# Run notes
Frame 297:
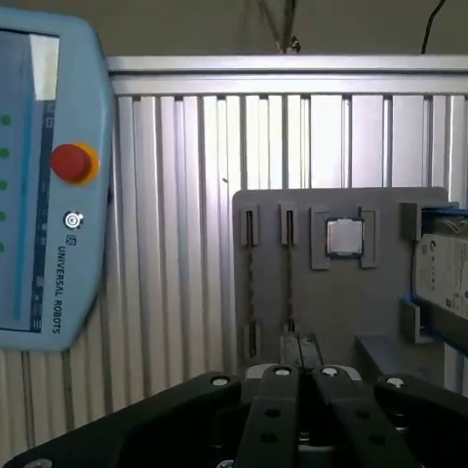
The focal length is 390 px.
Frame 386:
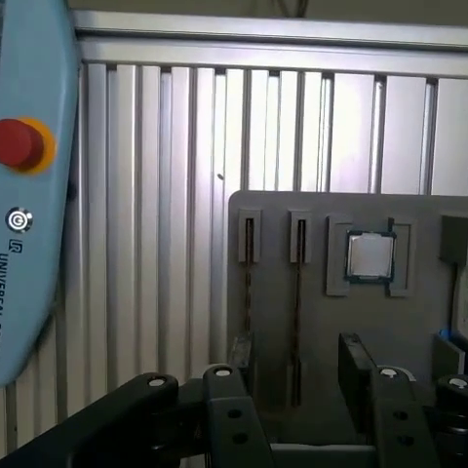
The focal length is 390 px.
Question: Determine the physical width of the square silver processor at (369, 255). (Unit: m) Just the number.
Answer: 0.033

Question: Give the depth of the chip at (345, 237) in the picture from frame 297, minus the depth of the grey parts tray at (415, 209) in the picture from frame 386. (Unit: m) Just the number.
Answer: 0.071

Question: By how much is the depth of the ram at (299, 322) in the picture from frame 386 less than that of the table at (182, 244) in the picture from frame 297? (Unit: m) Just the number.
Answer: 0.084

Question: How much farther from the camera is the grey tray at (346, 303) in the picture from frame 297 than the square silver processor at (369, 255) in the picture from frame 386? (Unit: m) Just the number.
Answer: 0.096

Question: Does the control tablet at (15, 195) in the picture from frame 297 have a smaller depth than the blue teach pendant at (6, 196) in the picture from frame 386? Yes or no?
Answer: No.

